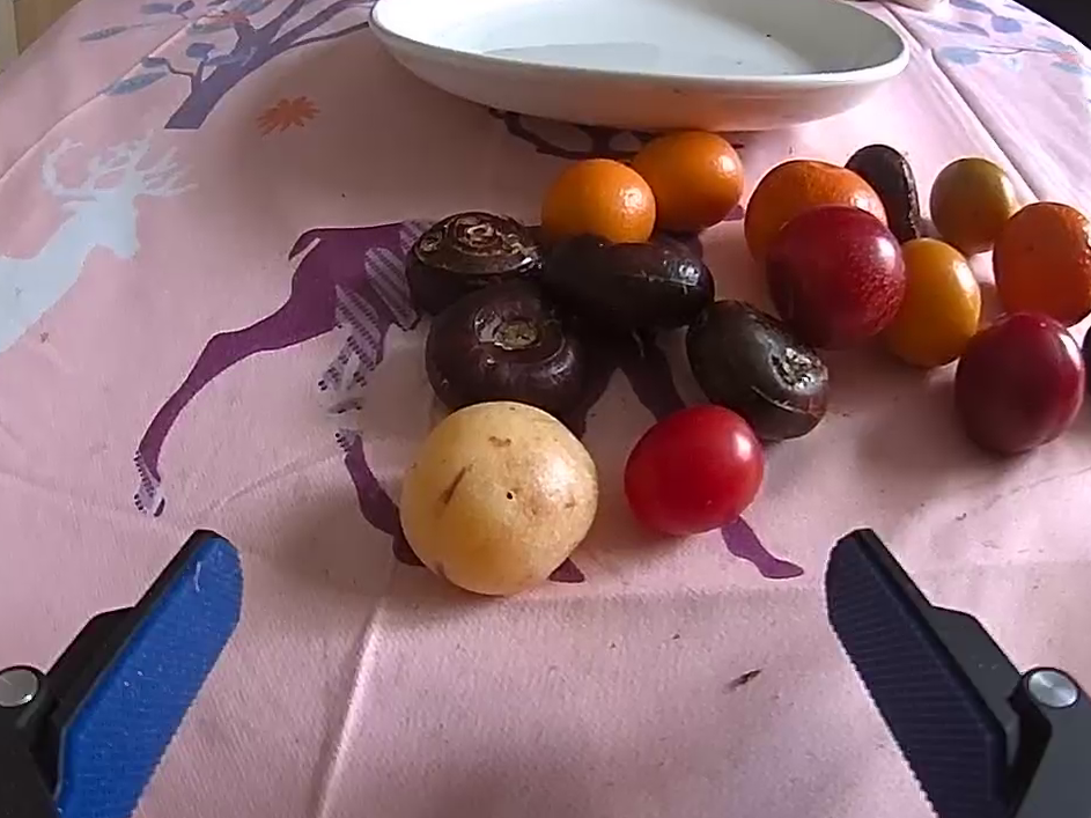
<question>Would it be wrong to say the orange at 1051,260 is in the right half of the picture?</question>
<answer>no</answer>
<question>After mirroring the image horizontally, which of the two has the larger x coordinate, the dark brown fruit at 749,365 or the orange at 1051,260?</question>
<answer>the dark brown fruit</answer>
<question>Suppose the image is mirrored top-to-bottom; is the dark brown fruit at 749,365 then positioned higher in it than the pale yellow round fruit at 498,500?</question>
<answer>no</answer>
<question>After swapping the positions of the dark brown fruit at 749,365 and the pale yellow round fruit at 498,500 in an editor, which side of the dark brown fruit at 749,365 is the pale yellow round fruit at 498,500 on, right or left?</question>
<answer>right</answer>
